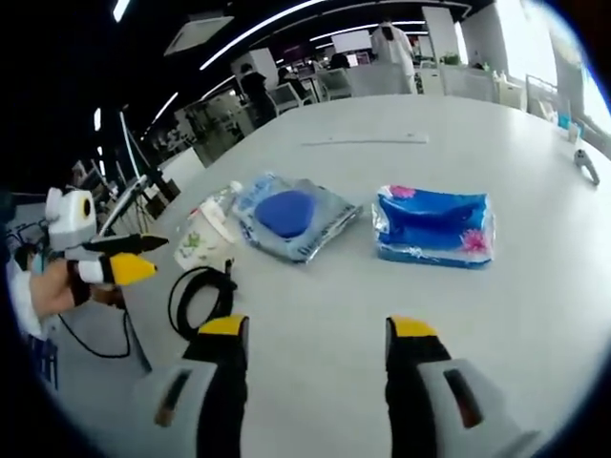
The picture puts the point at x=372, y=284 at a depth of 18.4 centimetres.
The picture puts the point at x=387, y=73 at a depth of 105.0 centimetres.
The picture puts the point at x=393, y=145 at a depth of 36.0 centimetres.
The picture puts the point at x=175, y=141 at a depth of 389.5 centimetres.
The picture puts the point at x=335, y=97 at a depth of 218.8 centimetres.
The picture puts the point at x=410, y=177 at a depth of 27.5 centimetres.
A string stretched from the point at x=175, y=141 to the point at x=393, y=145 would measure 559.5 centimetres.
